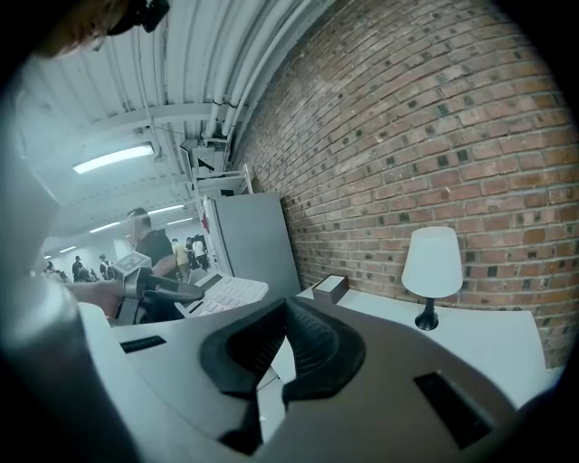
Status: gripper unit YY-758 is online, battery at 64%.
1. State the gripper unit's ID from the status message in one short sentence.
The gripper unit's ID is YY-758.
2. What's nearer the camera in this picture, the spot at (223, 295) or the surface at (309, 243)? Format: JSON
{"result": "spot at (223, 295)"}
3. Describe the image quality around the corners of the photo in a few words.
Dark, with heavy vignetting
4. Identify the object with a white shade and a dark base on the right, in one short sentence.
It is a table lamp.
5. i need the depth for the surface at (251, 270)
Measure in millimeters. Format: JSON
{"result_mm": 906}
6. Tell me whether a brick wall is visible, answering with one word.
Yes
